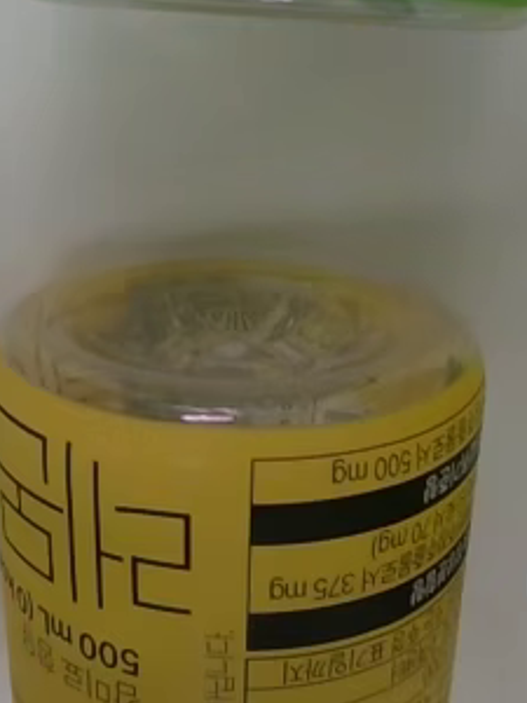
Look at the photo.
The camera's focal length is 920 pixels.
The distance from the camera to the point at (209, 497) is 0.093m.
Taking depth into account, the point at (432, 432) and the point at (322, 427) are 0.014m apart.
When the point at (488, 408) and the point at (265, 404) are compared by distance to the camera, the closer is the point at (265, 404).
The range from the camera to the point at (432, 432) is 0.100m.
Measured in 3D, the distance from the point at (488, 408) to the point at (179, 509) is 0.099m.
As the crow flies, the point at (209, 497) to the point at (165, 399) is 0.011m.
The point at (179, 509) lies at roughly 0.094m from the camera.
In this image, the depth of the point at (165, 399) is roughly 0.095m.
